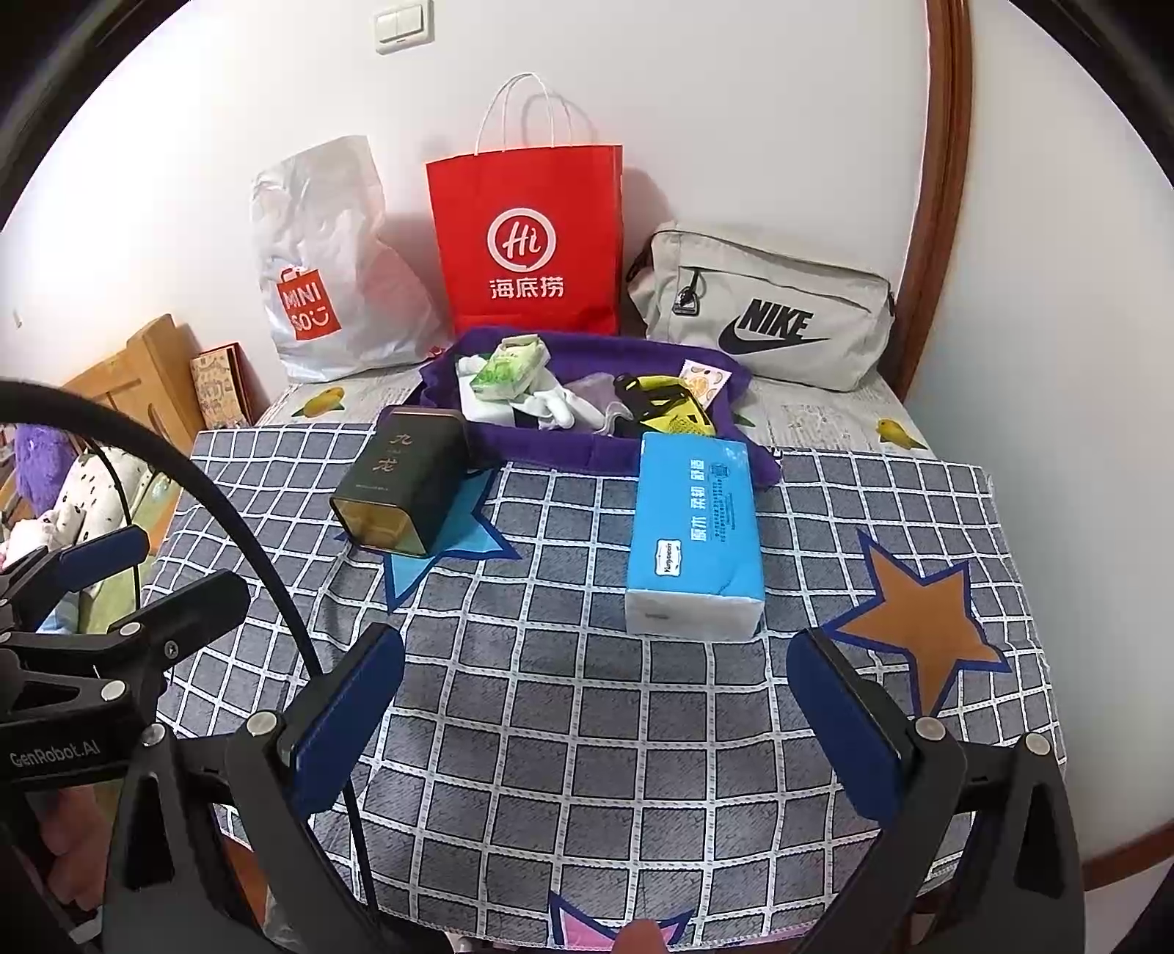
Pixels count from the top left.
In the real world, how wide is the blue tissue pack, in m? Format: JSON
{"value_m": 0.08}
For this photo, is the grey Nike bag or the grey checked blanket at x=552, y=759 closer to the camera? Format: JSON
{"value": "grey checked blanket"}
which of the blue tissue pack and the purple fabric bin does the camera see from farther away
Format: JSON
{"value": "purple fabric bin"}
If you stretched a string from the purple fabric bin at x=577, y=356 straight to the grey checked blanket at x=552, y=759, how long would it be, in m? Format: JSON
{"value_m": 0.46}
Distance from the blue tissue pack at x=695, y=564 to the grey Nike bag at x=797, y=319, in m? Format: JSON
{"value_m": 0.39}
